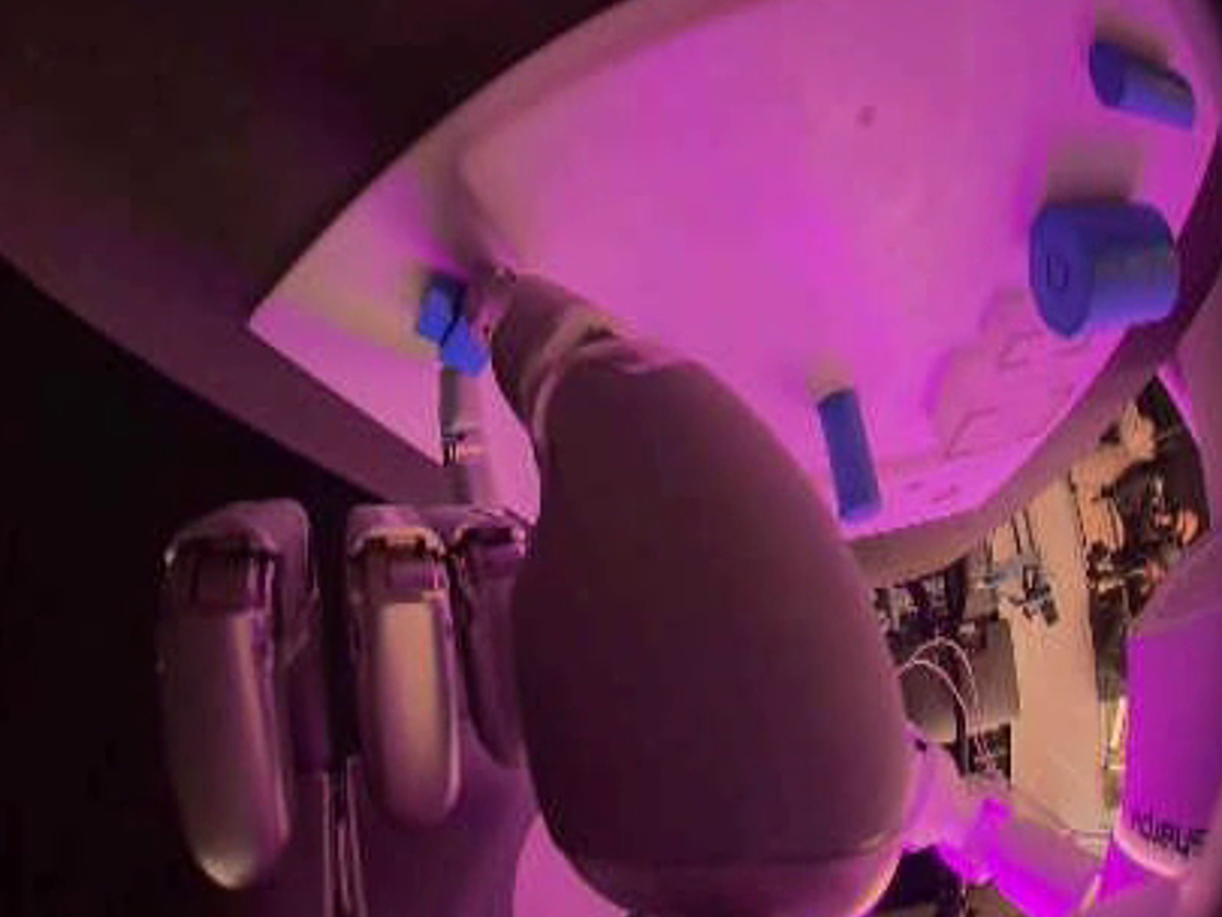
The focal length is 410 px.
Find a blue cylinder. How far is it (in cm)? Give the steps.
Pixel: (858, 496)
Edge pixels: (837, 390), (862, 520)
Size in pixels = √((862 − 837)² + (520 − 390)²) = 132 px
Real size ≈ 3.9 cm
Depth = focal length × real size ÷ size in pixels = 410 × 3.9 ÷ 132 = 12.1 cm
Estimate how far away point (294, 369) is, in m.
0.152
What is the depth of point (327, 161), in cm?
8.5
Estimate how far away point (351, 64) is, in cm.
6.7
